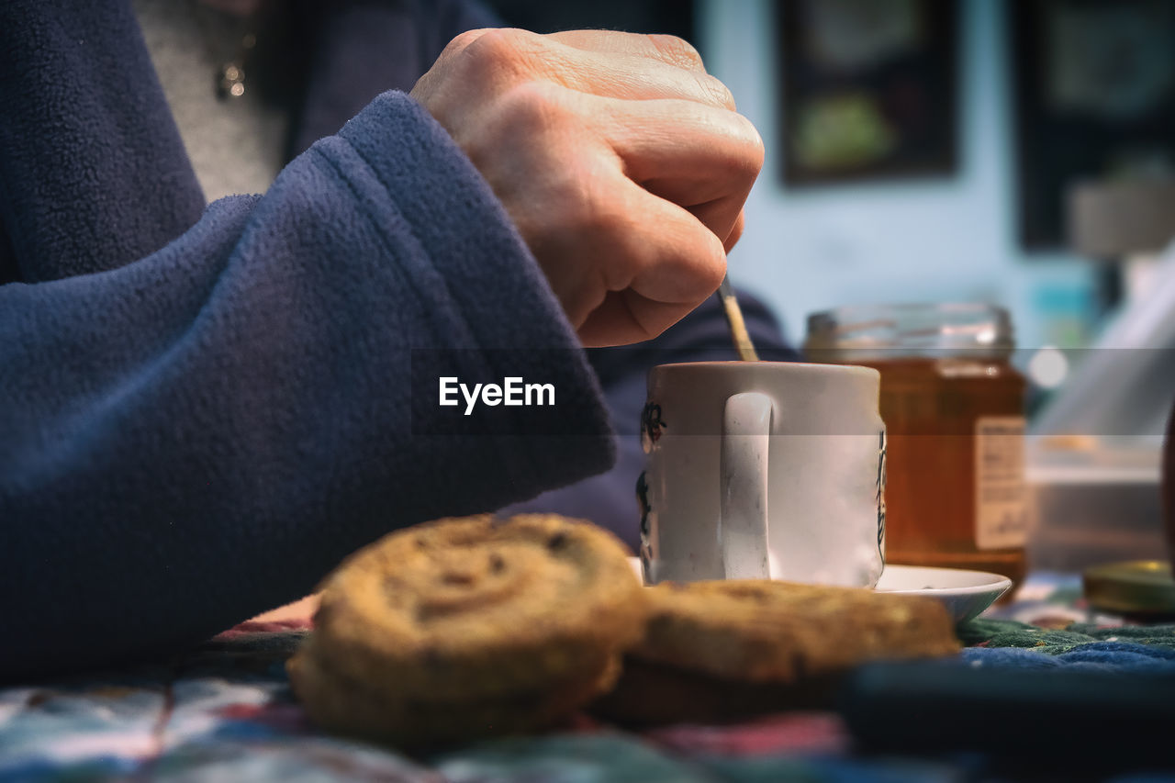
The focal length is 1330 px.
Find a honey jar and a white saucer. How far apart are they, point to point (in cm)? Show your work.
Honey jar: pixel (943, 428), depth ≈ 46.1 cm
White saucer: pixel (935, 586), depth ≈ 37.3 cm
Gap in the image plane ≈ 4.9 cm
Depth gap = 46.1 - 37.3 = 8.8 cm
Total distance = √(gap in the image plane² + depth gap²) = √(4.9² + 8.8²) = 10.1 cm
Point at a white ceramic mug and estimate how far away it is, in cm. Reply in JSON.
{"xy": [764, 473], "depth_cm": 34.1}
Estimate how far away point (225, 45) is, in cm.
56.3
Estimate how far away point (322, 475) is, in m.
0.308
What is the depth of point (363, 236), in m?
0.311
